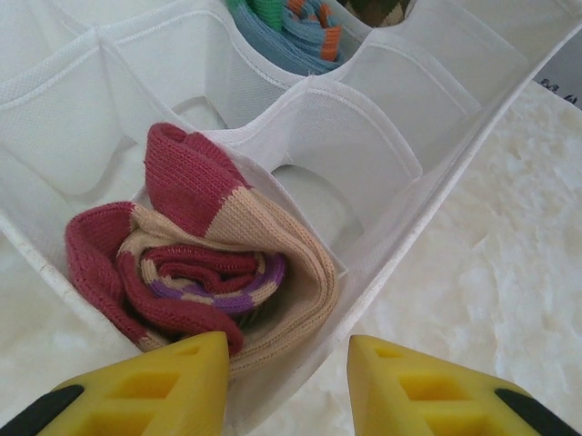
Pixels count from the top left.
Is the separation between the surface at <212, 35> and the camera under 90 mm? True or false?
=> False
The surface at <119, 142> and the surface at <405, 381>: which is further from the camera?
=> surface at <119, 142>
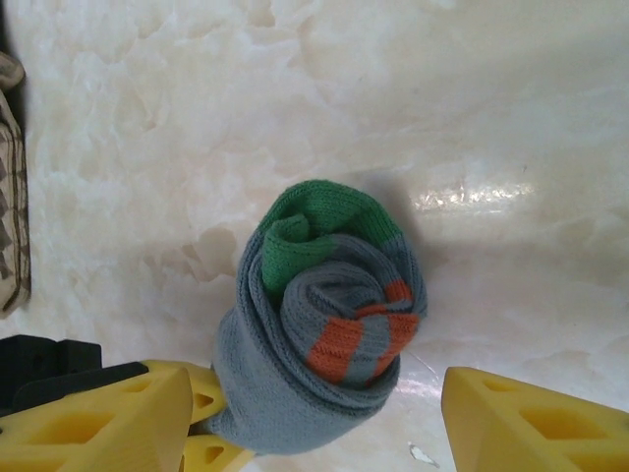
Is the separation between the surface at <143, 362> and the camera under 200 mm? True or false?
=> True
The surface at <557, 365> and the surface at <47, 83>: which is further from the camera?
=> surface at <47, 83>
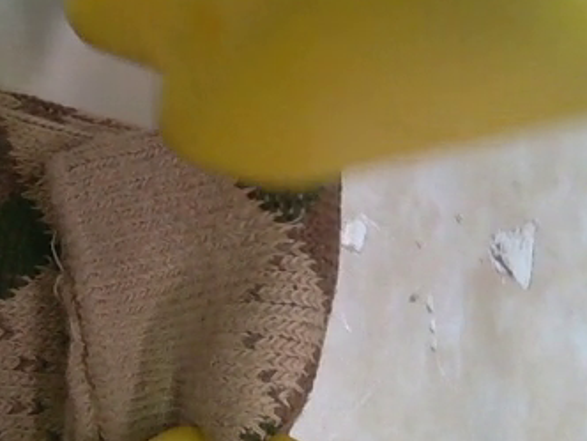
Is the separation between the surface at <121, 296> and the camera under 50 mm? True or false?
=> False
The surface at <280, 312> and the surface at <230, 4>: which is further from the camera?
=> surface at <280, 312>
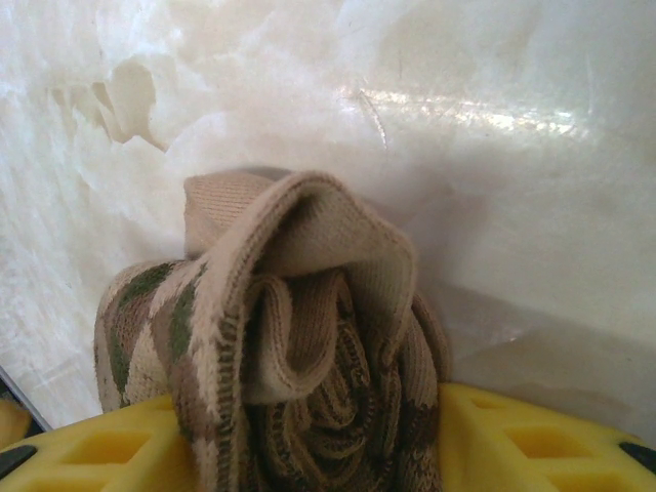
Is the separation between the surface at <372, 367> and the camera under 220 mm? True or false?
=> True
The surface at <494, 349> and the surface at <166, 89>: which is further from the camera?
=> surface at <166, 89>
